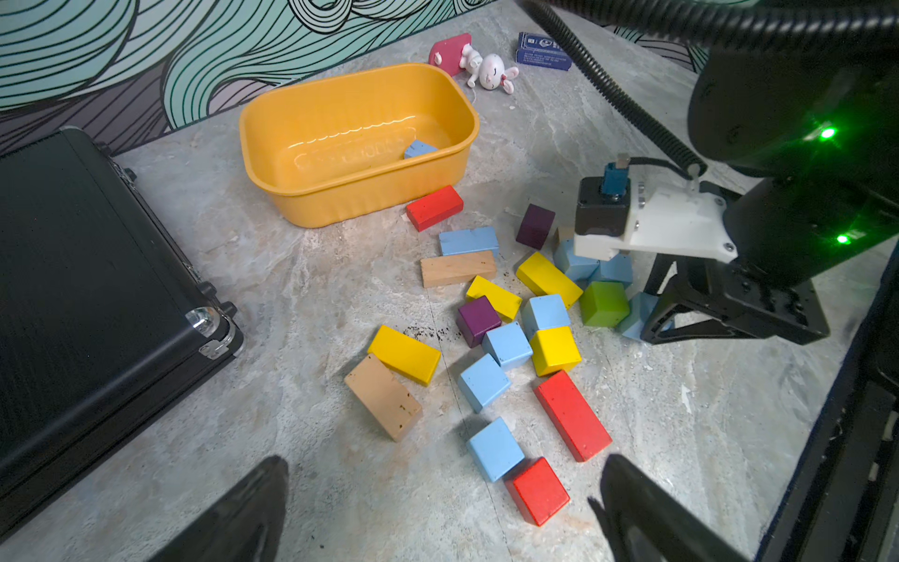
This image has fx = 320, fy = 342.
Would you mind estimating how wide the blue cube at <494, 449> is?
=> ~1.2 inches
Which of the two, the blue cube at <494, 449> or the blue brick at <544, 313>, is further from the camera?
=> the blue brick
